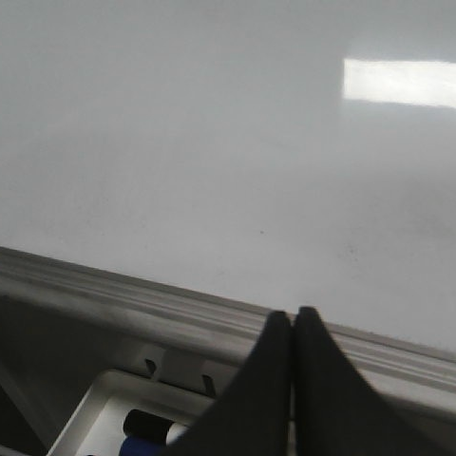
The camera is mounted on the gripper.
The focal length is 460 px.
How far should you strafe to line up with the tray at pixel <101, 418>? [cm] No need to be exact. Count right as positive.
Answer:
-12
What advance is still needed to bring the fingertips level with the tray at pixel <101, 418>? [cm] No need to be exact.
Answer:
14
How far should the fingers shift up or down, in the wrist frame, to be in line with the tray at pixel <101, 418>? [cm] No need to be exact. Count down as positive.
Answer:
15
